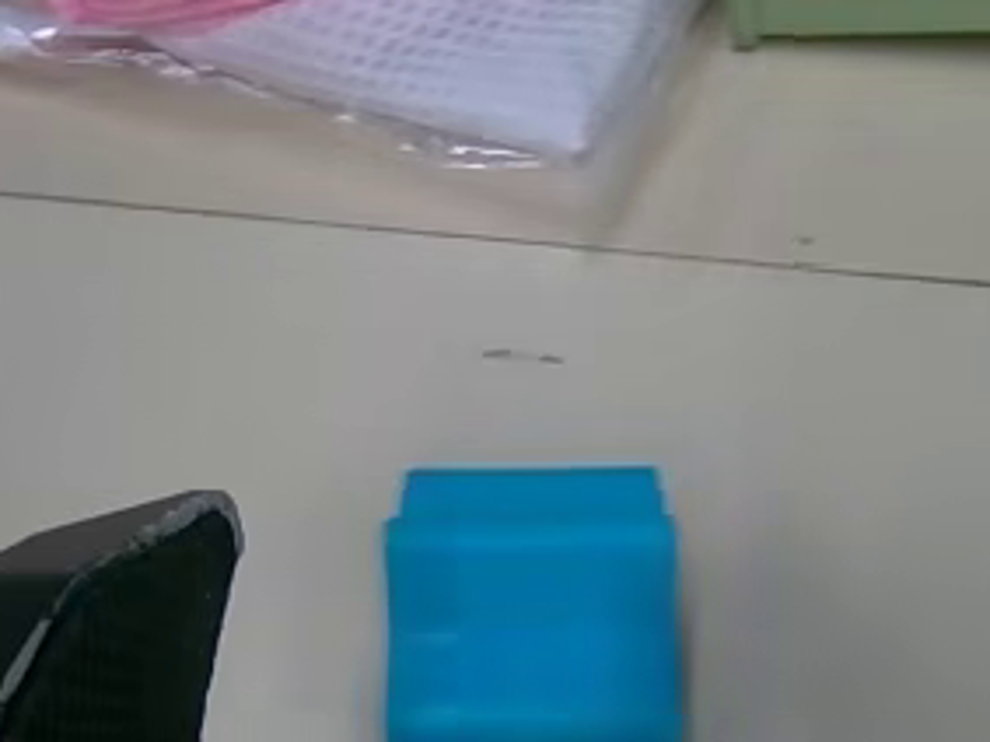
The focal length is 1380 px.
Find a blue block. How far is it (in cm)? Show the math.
Pixel: (533, 617)
Edges: (387, 622), (681, 616)
Apparent size = √((681 − 387)² + (622 − 616)²) = 294 px
Physical size ≈ 3.2 cm
Distance = focal length × physical size / apparent size = 1380 × 3.2 / 294 = 15.0 cm
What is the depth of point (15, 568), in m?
0.074
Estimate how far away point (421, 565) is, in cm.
14.8
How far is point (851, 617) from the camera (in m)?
0.160
